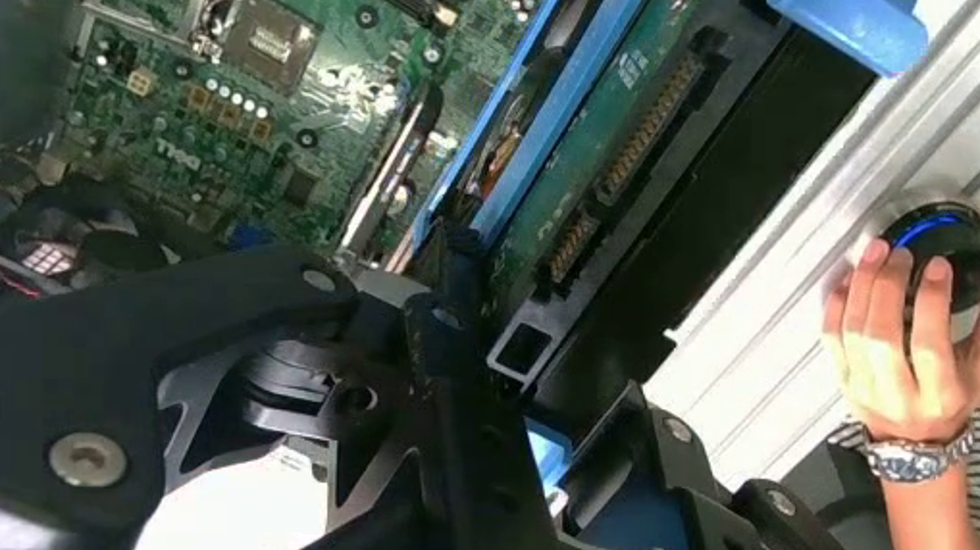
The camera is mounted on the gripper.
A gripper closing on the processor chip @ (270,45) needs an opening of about 4.1cm.
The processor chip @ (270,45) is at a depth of 40.3cm.
